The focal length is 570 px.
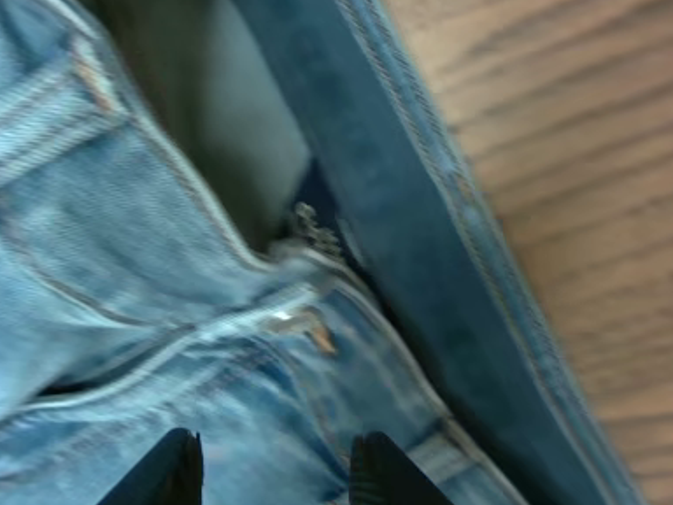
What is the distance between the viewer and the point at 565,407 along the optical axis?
181mm

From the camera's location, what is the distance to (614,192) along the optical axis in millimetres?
173

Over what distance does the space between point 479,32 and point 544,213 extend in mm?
57

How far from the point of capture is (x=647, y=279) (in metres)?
0.175

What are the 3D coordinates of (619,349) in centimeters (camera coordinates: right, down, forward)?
(8.3, 2.9, 17.7)

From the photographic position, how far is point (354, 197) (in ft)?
0.599

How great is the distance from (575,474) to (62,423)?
6.69 inches

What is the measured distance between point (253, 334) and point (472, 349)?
0.226 ft

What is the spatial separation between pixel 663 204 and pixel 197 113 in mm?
143

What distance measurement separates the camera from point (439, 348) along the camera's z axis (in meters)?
0.184

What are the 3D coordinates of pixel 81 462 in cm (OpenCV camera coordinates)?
(-9.2, 7.5, 19.5)

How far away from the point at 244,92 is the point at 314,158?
0.032 metres

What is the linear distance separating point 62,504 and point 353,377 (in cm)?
11.9

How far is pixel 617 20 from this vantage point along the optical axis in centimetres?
16.8

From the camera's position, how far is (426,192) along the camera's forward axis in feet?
0.589

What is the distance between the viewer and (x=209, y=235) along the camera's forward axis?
173mm

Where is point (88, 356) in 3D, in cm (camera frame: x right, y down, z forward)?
(-8.4, 3.5, 18.3)

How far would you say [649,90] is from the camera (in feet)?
0.555
